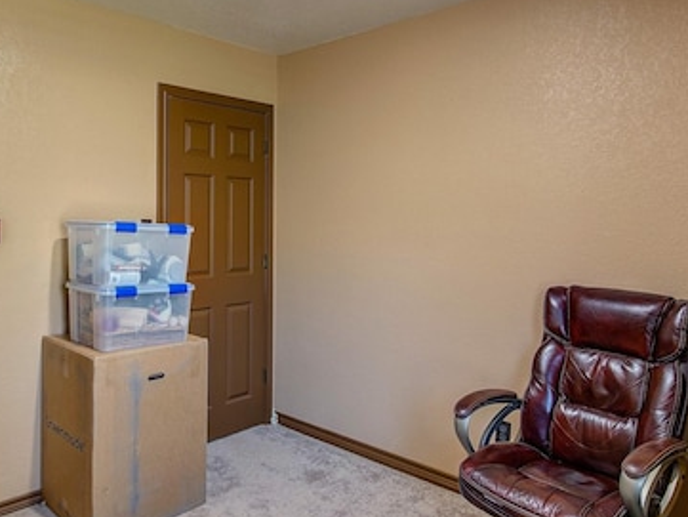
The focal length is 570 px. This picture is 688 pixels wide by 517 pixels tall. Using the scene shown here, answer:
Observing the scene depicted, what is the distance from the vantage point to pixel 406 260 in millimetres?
3289

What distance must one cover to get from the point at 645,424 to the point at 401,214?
58.2 inches

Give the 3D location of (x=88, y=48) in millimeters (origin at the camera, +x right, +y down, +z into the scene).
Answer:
(-1334, -1098, 2729)

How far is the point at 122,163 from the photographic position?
2943 millimetres

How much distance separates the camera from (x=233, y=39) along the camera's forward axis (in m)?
3.41

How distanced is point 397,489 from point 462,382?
0.65m

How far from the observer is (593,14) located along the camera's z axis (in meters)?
2.65

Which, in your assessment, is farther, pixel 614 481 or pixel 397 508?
pixel 397 508

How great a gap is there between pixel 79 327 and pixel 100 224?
529 mm

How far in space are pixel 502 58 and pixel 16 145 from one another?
2.40 metres

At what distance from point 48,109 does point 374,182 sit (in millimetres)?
1834

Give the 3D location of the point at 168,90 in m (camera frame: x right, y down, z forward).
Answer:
(-1.02, -0.98, 3.13)

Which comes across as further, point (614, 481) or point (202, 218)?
point (202, 218)

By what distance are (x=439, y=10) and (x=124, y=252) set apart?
2.06 meters

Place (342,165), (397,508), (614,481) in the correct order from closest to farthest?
1. (614,481)
2. (397,508)
3. (342,165)

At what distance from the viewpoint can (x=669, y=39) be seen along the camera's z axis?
98.8 inches

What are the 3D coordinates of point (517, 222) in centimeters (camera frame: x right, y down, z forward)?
(81, -19, 294)

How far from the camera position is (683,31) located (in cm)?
249

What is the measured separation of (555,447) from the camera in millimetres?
2580

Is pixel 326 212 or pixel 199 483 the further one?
pixel 326 212

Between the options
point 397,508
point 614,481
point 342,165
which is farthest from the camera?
point 342,165

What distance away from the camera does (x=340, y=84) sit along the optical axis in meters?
3.50

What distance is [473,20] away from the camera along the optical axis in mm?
2967
